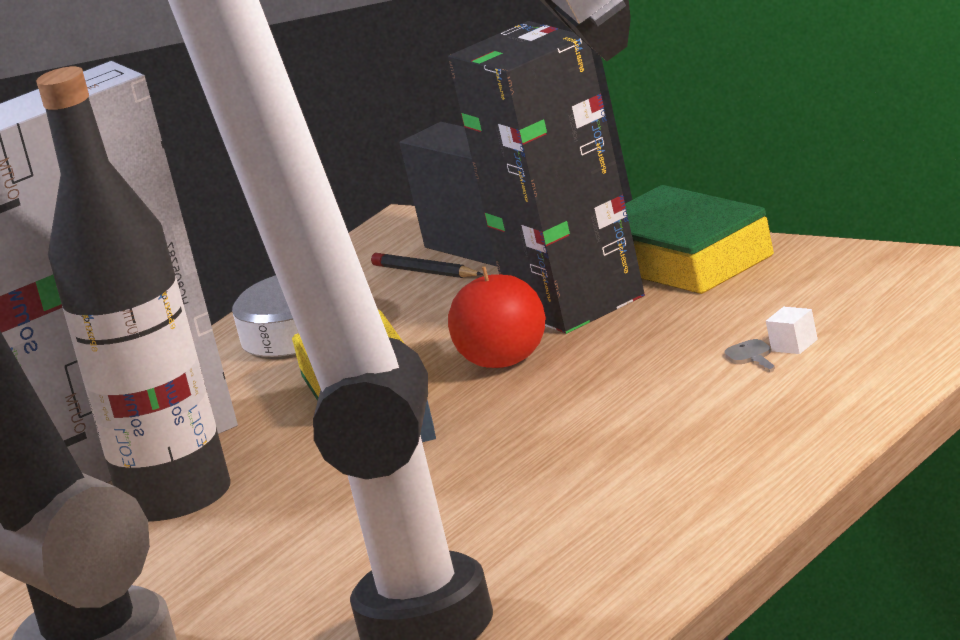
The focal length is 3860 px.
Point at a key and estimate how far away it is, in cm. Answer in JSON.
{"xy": [750, 353], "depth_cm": 256.6}
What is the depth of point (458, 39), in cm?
558.4
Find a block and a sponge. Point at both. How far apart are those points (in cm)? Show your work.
Block: at (791, 330), depth ≈ 255.1 cm
Sponge: at (696, 237), depth ≈ 268.3 cm
Offset in the image plane ≈ 8.5 cm
Depth offset = 268.3 − 255.1 = 13.2 cm
Distance = √(offset in the image plane² + depth offset²) = √(8.5² + 13.2²) = 15.7 cm
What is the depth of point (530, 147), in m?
2.621
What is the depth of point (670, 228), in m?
2.709
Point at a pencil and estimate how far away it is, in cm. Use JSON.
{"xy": [423, 265], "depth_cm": 282.8}
